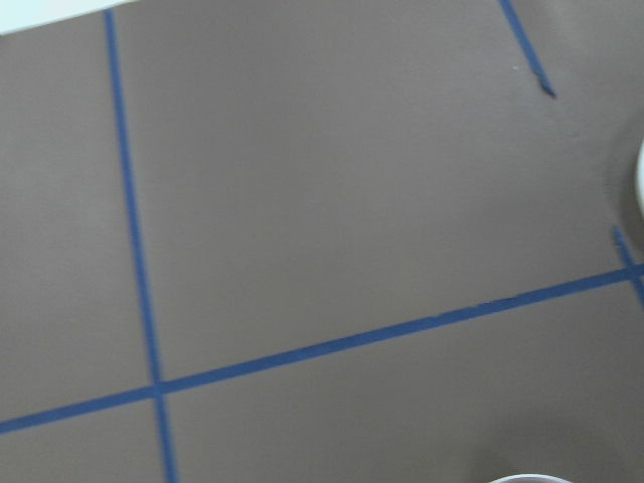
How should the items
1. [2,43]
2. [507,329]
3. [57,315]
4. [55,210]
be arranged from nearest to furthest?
[507,329] → [57,315] → [55,210] → [2,43]

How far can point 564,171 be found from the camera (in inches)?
16.14

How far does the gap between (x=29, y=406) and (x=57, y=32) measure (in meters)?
0.383

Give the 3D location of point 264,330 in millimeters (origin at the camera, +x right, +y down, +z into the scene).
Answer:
(-49, 73, 393)

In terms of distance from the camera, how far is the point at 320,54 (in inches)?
18.39

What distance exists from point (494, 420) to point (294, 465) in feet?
0.518

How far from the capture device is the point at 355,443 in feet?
1.186

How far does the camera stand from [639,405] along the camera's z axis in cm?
35.1

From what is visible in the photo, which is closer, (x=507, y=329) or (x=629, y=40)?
(x=507, y=329)

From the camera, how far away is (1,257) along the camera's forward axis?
43.2 cm

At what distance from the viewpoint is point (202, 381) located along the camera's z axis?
38.4cm

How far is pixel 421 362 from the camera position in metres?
0.374

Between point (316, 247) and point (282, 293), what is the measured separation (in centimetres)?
5.0

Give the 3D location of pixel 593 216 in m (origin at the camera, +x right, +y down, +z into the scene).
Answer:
(0.230, -0.023, 0.396)

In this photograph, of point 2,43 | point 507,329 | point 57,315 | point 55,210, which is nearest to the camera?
point 507,329

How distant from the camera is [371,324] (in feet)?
1.267

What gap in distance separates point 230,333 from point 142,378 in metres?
0.082

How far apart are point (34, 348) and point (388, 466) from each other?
0.314 metres

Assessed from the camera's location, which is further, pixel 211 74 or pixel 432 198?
pixel 211 74

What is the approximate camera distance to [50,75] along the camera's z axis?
48.7 cm

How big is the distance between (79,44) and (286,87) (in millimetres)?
232

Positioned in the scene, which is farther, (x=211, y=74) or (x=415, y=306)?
(x=211, y=74)

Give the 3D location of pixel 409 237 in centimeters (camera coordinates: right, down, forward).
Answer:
(7.5, -0.5, 40.4)
